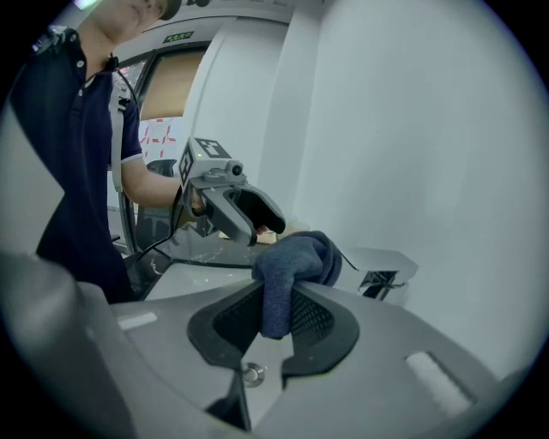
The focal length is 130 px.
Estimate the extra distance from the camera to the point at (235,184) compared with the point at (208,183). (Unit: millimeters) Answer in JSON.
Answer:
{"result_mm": 38}
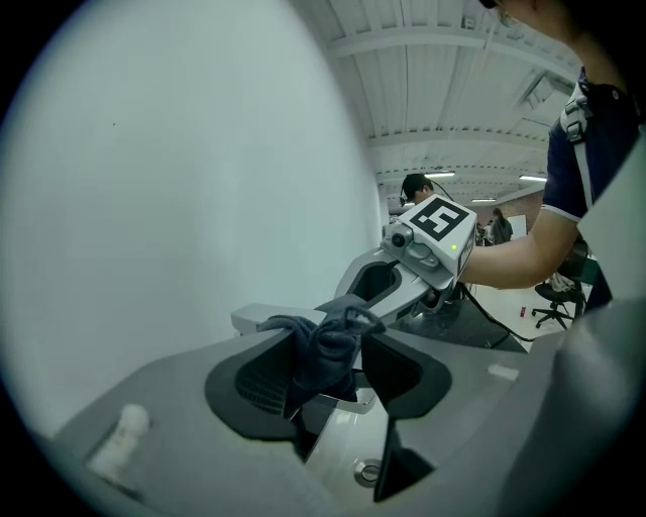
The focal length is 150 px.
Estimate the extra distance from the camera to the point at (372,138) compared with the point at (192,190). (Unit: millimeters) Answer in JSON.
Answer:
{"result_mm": 2037}
